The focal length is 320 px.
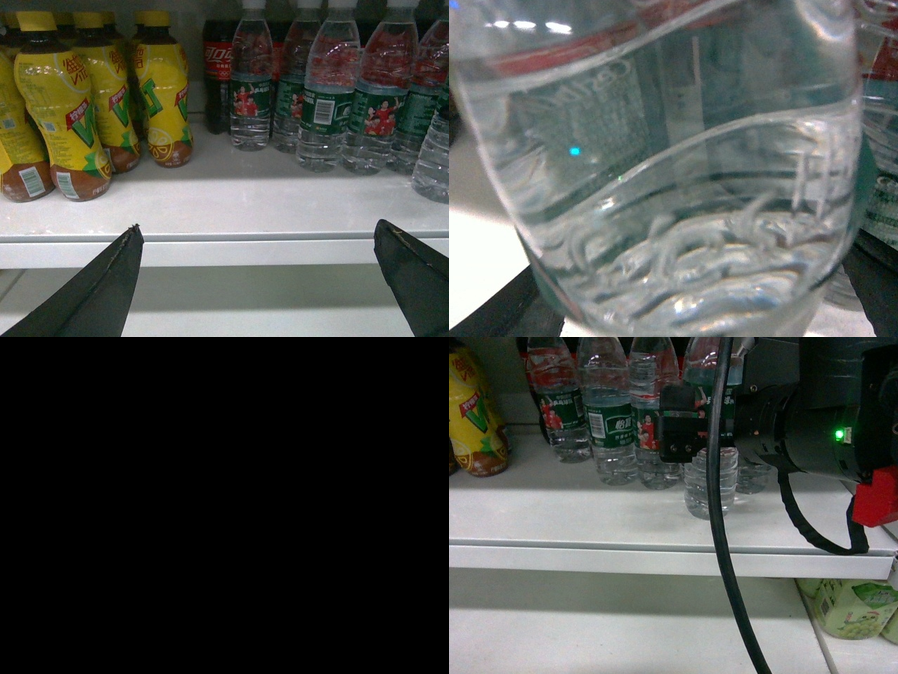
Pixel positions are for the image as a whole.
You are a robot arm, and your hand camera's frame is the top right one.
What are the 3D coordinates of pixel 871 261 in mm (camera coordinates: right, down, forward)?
(49, 23, 78)

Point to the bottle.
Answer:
(670, 209)

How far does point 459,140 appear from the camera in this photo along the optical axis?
1.137 ft

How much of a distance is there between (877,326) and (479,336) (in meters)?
0.091

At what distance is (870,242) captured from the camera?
0.081 m

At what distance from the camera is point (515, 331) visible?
67 mm

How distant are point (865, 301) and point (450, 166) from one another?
1.184ft

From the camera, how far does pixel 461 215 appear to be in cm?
27.0

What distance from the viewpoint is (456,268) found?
236 mm

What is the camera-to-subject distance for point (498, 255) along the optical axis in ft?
0.775

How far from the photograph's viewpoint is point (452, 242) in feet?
0.829

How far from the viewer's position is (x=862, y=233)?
8.5 cm

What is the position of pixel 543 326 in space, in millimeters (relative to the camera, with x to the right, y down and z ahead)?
(-31, 38, 77)
